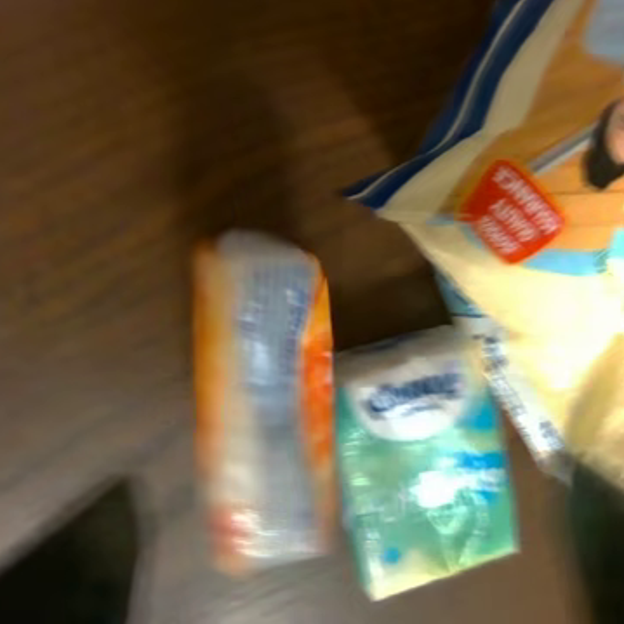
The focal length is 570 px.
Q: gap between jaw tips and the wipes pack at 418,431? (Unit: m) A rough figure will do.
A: Distance from the fingertips to the wipes pack at 418,431: 0.08m.
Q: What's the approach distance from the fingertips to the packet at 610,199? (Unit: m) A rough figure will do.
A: The gripper's remaining advance to be level with the packet at 610,199 is 0.06m.
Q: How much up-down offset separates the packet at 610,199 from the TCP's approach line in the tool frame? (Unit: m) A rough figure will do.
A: Seen from the wrist camera, the packet at 610,199 sits off the gripper axis vertically, at 0.04m up.
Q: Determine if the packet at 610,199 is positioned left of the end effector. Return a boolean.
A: false
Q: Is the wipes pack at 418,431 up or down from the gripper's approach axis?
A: For pointing at the wipes pack at 418,431, the required vertical shift in the end effector's frame is down.
